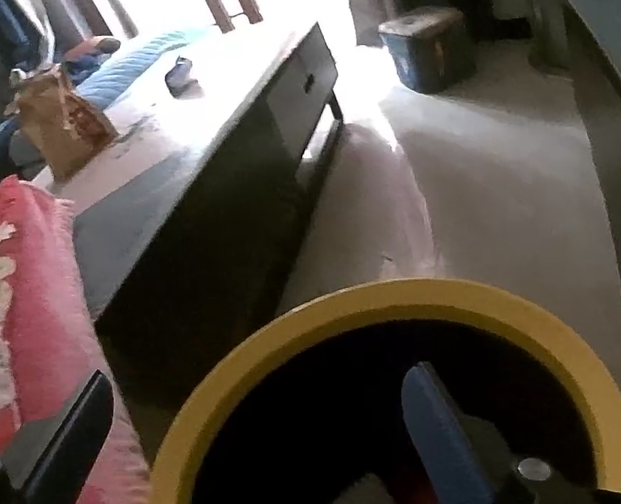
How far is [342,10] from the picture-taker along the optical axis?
217.0cm

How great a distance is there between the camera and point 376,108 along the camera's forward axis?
161.2cm

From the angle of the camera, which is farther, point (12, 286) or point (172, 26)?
point (172, 26)

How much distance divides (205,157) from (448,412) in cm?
74.6

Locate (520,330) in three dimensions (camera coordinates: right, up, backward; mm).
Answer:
(122, -44, -246)

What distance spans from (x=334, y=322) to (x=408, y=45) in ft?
4.676

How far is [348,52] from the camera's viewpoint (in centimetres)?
199.7

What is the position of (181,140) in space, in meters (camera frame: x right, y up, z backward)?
(-0.254, 0.225, -0.885)

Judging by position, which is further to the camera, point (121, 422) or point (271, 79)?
point (271, 79)

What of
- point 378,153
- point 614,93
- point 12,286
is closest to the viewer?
point 12,286

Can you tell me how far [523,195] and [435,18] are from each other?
2.623ft

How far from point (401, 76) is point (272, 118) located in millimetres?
839

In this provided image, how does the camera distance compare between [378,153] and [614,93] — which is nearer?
[614,93]

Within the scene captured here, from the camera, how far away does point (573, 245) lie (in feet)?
2.906

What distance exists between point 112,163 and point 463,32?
1263 mm

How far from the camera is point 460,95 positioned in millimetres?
1486

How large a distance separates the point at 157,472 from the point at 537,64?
1.724m

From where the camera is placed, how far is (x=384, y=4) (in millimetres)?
1667

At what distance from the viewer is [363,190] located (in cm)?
128.0

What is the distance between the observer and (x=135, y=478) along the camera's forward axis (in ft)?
0.852

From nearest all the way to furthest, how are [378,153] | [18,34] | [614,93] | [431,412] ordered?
1. [431,412]
2. [614,93]
3. [378,153]
4. [18,34]

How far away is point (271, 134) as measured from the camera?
102.9 centimetres

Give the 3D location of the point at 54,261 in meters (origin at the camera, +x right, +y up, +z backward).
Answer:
(-0.300, -0.010, -0.486)
